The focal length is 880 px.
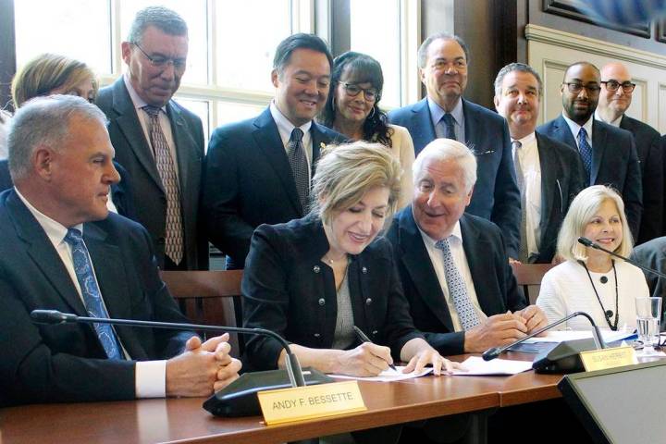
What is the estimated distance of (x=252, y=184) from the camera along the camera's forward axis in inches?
118

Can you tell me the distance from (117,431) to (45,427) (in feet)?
0.45

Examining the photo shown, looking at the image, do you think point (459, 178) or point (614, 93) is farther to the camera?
point (614, 93)

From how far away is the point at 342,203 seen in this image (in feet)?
7.76

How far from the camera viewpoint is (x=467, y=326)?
278 centimetres

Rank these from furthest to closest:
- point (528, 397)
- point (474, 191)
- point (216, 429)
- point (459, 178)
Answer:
point (474, 191), point (459, 178), point (528, 397), point (216, 429)

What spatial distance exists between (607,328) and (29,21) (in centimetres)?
255

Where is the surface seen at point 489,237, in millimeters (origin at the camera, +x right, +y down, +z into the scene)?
(531, 52, 2994)

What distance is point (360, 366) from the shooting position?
1978 mm

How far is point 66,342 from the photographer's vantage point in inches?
73.9

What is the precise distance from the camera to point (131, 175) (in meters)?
2.85

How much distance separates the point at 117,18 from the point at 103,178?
1991mm

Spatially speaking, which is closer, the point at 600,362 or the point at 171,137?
the point at 600,362

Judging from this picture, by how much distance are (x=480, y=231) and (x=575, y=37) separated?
9.96 feet

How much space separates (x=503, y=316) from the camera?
252cm

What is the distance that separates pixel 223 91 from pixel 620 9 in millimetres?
3100

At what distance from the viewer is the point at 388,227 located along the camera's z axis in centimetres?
277

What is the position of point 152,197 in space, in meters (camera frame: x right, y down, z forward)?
(-0.59, -0.08, 2.87)

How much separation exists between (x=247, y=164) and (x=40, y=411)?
152 centimetres

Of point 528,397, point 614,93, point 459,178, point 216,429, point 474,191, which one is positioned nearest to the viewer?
point 216,429

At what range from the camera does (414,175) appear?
291cm

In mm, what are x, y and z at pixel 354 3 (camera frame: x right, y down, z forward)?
(119, -1201, 4855)

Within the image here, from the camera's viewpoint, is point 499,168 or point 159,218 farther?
point 499,168
